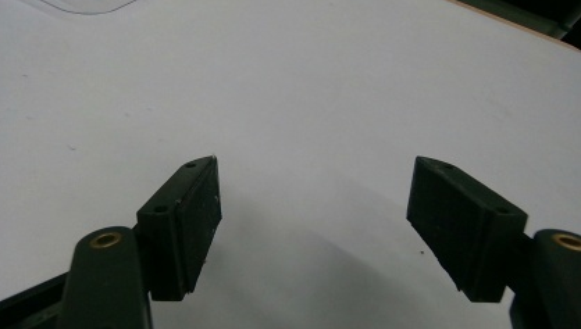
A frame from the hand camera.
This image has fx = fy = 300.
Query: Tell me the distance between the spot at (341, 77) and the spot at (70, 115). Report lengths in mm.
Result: 165 mm
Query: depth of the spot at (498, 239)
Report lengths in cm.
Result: 6.9 cm
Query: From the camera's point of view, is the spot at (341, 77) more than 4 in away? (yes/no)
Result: yes
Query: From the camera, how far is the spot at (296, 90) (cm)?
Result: 19.6 cm
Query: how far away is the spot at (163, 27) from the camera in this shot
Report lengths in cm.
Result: 21.0 cm
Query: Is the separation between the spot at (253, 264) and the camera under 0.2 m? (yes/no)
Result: yes
